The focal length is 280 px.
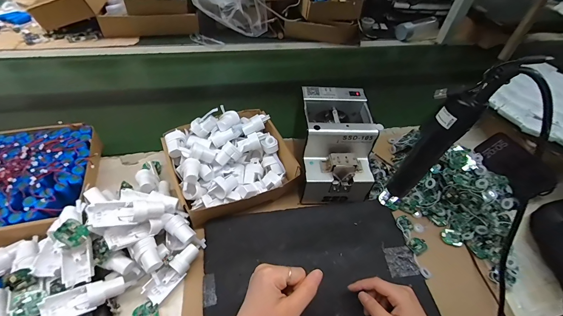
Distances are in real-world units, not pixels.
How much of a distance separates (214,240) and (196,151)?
0.513 ft

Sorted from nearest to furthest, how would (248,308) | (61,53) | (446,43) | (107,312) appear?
(248,308), (107,312), (61,53), (446,43)

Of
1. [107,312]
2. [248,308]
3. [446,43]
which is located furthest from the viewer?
[446,43]

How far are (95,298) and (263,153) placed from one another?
0.35 meters

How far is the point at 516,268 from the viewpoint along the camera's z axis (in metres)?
0.47

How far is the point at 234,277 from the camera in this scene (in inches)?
17.08

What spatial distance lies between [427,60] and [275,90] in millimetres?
533

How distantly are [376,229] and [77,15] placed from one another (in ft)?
3.35

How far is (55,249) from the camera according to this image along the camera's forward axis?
385 mm

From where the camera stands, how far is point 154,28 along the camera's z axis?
881mm

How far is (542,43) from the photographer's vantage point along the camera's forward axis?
1149 mm

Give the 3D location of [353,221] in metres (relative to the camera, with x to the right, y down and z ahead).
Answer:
(0.131, 0.116, 0.506)

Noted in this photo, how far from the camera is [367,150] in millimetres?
512

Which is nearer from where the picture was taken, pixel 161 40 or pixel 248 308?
pixel 248 308

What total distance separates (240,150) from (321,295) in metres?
0.28

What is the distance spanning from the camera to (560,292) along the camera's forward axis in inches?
18.22

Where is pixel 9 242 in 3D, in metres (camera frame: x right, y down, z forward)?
(-0.395, 0.123, 0.405)

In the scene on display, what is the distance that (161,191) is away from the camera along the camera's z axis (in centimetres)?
49.9

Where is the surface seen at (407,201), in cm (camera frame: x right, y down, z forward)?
(24.5, 8.5, 54.1)

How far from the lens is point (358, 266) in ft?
1.49

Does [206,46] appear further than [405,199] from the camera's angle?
Yes

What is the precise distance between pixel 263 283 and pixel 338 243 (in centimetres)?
21.0
